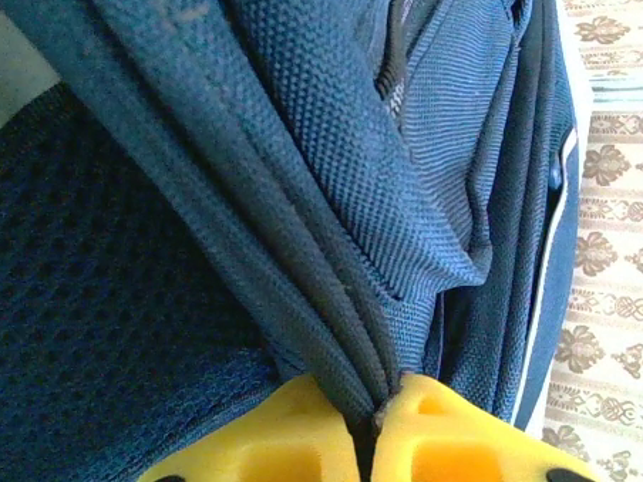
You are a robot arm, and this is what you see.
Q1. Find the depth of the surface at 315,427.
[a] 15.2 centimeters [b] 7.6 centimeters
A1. b

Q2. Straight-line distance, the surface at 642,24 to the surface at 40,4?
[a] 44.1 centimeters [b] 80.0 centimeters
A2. b

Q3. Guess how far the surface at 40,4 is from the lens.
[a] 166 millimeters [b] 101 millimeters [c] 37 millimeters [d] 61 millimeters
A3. d

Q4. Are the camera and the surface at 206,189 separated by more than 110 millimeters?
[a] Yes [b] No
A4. b

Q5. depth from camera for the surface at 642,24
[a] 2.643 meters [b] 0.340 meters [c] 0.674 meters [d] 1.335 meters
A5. c

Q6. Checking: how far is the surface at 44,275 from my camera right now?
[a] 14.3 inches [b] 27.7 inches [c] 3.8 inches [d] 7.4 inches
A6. c

